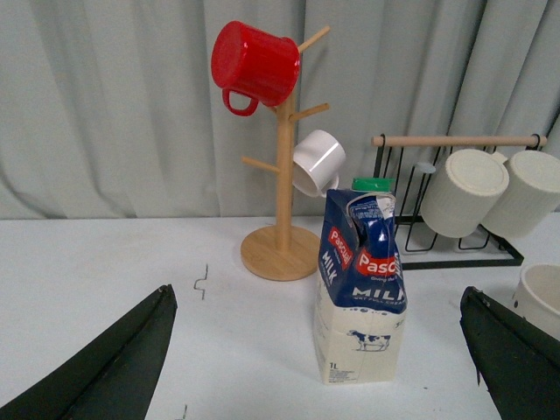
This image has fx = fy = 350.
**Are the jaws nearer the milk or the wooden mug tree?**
The milk, it's closer.

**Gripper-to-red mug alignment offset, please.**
It needs 33 millimetres to the left and 28 millimetres up.

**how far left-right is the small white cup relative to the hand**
Around 40 millimetres to the right.

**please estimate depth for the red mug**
Estimated at 333 millimetres.

